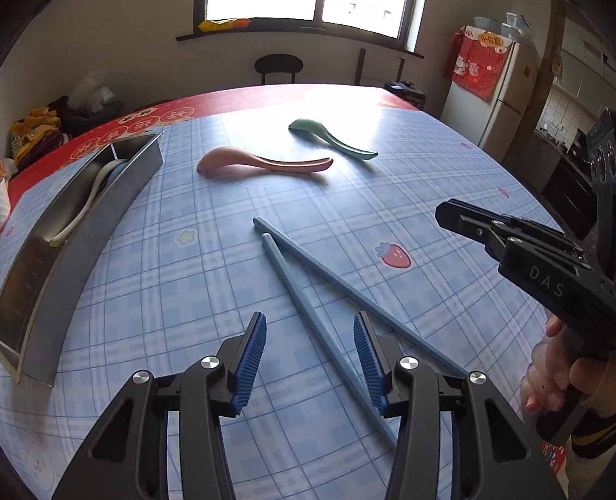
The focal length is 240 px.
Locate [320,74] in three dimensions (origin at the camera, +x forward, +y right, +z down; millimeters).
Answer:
(1139, 71, -1026)

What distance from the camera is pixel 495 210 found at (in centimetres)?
25.1

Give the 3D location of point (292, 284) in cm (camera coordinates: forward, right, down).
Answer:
(15.3, -1.0, 2.2)

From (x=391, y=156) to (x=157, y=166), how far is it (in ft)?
0.97

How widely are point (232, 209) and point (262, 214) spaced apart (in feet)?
0.09

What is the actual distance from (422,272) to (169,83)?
52.35 inches

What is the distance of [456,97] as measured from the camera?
1278mm

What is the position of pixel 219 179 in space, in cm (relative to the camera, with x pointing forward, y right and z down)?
(22.7, -8.9, -7.1)

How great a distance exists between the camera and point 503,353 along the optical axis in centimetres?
12.9

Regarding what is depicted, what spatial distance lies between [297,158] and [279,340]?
20.5cm

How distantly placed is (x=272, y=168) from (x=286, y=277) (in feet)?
0.44

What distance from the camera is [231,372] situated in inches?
2.71

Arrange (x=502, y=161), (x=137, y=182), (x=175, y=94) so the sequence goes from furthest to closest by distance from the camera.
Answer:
(x=502, y=161) > (x=175, y=94) > (x=137, y=182)

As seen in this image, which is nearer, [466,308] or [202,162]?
[466,308]

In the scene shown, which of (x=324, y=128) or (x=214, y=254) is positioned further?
(x=324, y=128)

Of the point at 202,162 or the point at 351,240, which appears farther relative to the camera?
the point at 202,162

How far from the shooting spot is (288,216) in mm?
199

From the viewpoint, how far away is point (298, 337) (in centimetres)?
13.5

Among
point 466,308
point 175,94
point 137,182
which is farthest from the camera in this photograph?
point 175,94

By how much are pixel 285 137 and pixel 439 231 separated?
8.84 inches

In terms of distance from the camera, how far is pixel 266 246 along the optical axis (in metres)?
0.17

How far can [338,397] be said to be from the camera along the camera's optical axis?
11.3 cm

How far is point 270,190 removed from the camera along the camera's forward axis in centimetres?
22.0
